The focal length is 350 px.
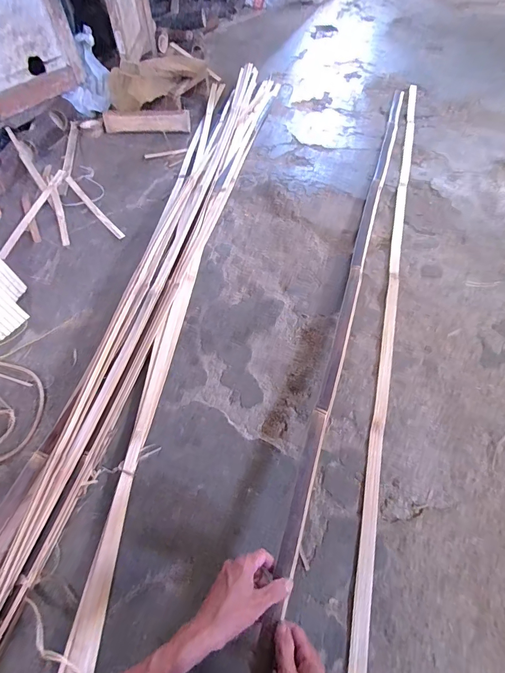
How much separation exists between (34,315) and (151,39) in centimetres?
147.8

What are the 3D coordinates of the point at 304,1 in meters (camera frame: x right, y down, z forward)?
(0.312, -2.009, 2.102)

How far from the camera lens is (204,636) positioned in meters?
0.39

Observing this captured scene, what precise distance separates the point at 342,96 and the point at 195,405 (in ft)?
4.90

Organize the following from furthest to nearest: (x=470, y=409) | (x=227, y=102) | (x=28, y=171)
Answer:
(x=227, y=102), (x=28, y=171), (x=470, y=409)

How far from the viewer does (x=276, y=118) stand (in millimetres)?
1368

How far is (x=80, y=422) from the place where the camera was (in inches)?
24.81

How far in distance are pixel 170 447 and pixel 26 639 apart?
1.059 feet

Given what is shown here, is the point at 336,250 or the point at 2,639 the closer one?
the point at 2,639

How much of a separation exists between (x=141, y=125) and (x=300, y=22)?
1.42 metres

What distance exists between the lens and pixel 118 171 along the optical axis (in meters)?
1.18

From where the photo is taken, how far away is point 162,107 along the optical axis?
1297mm

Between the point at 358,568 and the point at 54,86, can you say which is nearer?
the point at 358,568

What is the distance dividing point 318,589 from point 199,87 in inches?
65.05

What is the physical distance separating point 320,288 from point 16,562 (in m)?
0.78

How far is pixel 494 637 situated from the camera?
19.77 inches

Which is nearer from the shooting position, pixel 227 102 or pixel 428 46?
pixel 227 102

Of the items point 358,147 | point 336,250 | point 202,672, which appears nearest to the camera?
point 202,672

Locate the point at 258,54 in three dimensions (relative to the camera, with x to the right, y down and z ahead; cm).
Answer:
(2.7, -137.5, 171.1)

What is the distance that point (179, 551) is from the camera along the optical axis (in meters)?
0.57

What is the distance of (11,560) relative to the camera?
0.51 m

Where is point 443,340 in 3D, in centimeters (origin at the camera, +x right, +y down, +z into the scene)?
(43.4, 1.0, 79.5)

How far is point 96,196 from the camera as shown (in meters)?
1.09
